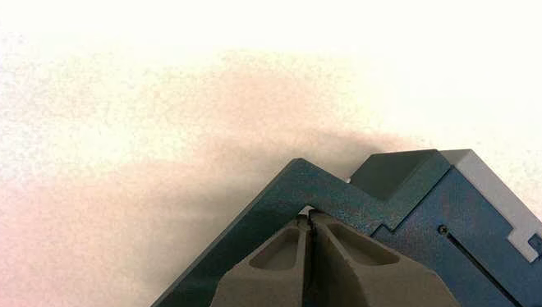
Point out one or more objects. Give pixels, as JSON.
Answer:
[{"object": "dark handle", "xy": [265, 222]}]

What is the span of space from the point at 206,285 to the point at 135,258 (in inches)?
3.74

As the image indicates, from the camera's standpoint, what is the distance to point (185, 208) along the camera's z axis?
0.213 m

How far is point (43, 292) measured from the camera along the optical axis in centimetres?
20.6

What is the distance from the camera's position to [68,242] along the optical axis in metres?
0.208

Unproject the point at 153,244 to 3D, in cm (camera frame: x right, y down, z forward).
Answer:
(-6.9, 5.4, 21.1)

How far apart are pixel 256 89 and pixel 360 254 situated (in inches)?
5.62

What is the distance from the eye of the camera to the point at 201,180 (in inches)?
8.40

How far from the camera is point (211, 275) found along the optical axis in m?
0.134

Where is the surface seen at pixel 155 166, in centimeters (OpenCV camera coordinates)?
(-6.8, 0.8, 21.3)

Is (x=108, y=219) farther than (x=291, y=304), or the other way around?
(x=108, y=219)

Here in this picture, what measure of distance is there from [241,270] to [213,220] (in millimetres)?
132

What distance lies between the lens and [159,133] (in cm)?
21.4

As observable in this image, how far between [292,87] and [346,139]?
0.046 m

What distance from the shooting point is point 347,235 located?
10.9cm

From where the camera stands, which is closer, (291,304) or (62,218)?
(291,304)

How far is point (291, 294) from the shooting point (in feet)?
0.243
